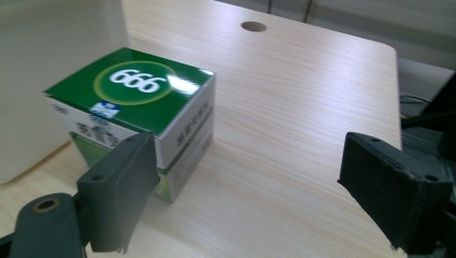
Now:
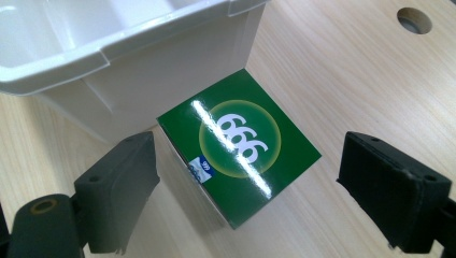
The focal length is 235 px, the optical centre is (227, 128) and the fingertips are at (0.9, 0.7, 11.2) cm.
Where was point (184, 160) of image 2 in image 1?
[83, 109]
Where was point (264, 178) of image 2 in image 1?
[174, 95]
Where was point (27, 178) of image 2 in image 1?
out of view
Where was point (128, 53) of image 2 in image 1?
out of view
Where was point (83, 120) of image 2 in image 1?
out of view
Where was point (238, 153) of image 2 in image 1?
[139, 89]
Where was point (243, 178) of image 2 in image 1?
[153, 101]
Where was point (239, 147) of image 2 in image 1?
[138, 86]
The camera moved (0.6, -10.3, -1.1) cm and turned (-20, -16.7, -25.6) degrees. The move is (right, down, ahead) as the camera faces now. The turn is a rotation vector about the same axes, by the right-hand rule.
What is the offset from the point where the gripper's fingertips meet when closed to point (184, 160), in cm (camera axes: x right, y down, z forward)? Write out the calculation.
In image 1: (83, 109)
Lens distortion: small
Corrected for the turn = (83, 109) rotated by (20, 16.7, 25.6) degrees = (191, -19)
Shift in y = -19 - 160 = -179 px
Pixels from centre = -19 - 128 = -147 px
Depth = (focal length × move down - pixels from centre × move ahead) / shift = (235 × (-10.3) - (-147) × (-1.1)) / (-179) = (-2420.5 - 161.7) / (-179) = -2582.2 / (-179) = 14.4 cm
Right of the camera = (x - centre x) × depth / focal length = (184 - 227) × 14.4 / 235 = -2.6 cm
Down from the camera = (y - centre y) × depth / focal length = (160 - 128) × 14.4 / 235 = 2.0 cm
Offset = (right, down, depth) - fingertips = (-2.6, 2.0, 14.4) - (0.9, 0.7, 11.2) = (-3.5, 1.3, 3.2) cm
Would the fingertips close on that exact spot? no
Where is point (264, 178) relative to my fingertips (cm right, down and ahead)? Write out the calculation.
In image 1: (174, 95)
Lens distortion: small
Corrected for the turn = (174, 95) rotated by (20, 16.7, 25.6) degrees = (281, -1)
Shift in y = -1 - 178 = -179 px
Pixels from centre = -1 - 128 = -129 px
Depth = (focal length × move down - pixels from centre × move ahead) / shift = (235 × (-10.3) - (-129) × (-1.1)) / (-179) = (-2420.5 - 141.9) / (-179) = -2562.4 / (-179) = 14.3 cm
Right of the camera = (x - centre x) × depth / focal length = (264 - 227) × 14.3 / 235 = 2.3 cm
Down from the camera = (y - centre y) × depth / focal length = (178 - 128) × 14.3 / 235 = 3.0 cm
Offset = (right, down, depth) - fingertips = (2.3, 3.0, 14.3) - (0.9, 0.7, 11.2) = (1.4, 2.3, 3.1) cm
Would the fingertips close on that exact spot? no
